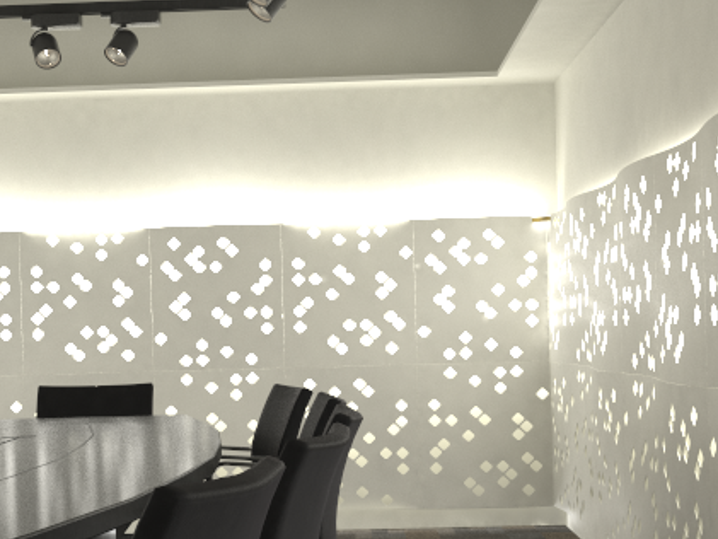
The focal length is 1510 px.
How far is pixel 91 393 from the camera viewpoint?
5338mm

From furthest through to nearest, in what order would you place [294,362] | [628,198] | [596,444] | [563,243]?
1. [294,362]
2. [563,243]
3. [596,444]
4. [628,198]

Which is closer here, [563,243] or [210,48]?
[563,243]

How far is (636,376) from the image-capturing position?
487cm

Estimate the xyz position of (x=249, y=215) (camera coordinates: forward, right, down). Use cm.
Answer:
(698, -50, -25)

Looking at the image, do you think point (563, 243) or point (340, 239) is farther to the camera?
point (340, 239)

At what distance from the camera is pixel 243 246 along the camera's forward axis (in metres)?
6.82

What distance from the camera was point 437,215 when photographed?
275 inches

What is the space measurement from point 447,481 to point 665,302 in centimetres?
268

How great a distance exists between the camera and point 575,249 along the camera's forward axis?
235 inches

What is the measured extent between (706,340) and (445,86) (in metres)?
3.35

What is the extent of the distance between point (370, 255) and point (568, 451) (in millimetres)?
1247

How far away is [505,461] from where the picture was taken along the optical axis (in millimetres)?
6793

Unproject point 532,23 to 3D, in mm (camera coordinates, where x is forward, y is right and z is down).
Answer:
(5602, 629, -892)

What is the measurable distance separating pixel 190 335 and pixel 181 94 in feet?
3.63

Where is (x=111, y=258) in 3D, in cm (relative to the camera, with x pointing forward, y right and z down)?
(683, -112, -5)

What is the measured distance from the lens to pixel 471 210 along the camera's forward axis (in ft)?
22.9

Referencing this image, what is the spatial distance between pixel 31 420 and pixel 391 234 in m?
2.38

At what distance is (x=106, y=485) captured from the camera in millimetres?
2744

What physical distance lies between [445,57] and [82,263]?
6.25ft

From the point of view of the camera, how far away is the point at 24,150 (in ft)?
22.9

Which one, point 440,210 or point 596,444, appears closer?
point 596,444

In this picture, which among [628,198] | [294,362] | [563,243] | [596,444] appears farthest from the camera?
[294,362]
